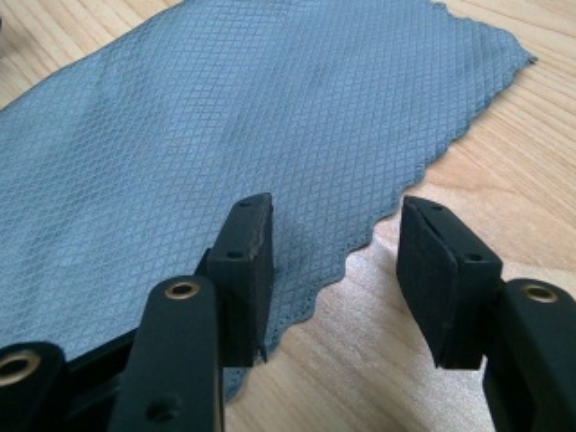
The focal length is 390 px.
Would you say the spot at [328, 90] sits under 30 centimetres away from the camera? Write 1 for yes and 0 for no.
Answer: 1
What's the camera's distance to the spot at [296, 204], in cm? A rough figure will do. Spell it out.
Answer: twelve centimetres
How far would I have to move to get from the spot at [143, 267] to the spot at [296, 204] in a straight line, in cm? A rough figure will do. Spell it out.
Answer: five centimetres
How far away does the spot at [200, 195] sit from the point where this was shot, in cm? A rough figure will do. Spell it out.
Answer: twelve centimetres
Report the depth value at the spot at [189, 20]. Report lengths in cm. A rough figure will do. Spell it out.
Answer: sixteen centimetres
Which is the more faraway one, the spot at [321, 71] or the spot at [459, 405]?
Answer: the spot at [321, 71]
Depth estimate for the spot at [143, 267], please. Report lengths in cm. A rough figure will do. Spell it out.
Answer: eleven centimetres
